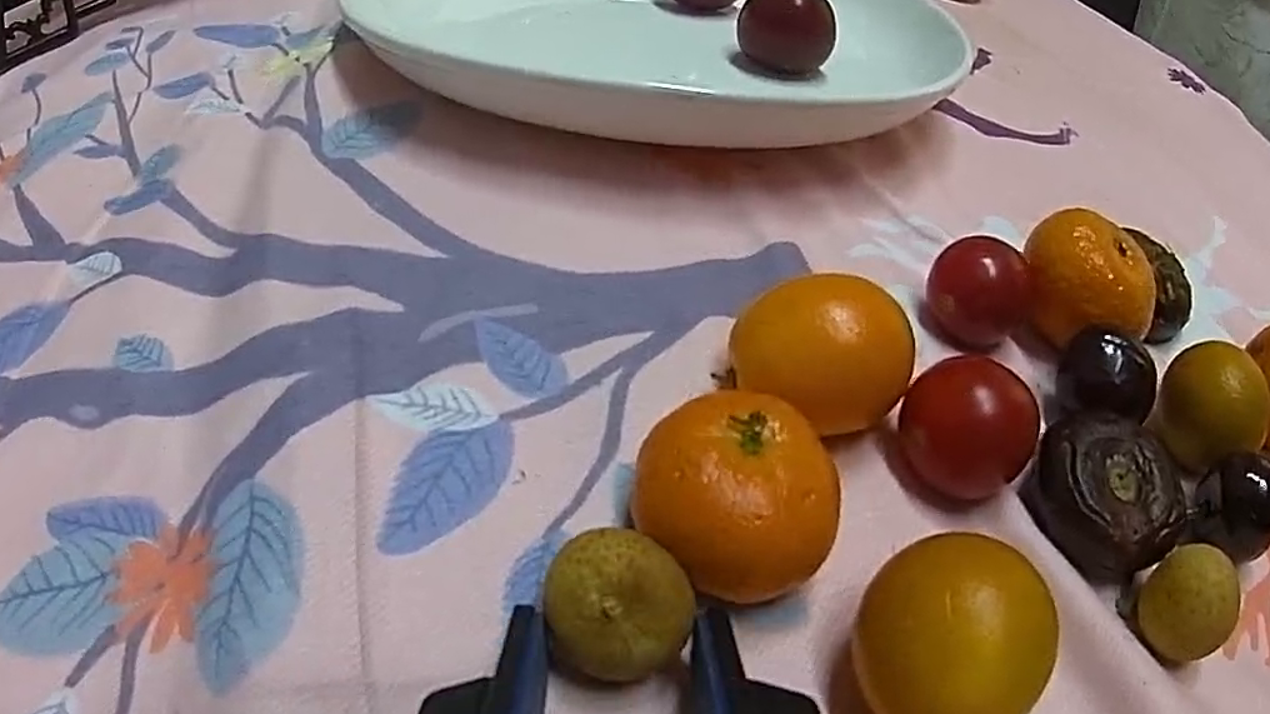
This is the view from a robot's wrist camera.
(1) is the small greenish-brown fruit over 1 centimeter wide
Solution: Yes.
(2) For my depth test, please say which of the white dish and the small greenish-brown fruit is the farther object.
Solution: white dish
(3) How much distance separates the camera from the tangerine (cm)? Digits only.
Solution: 12.1
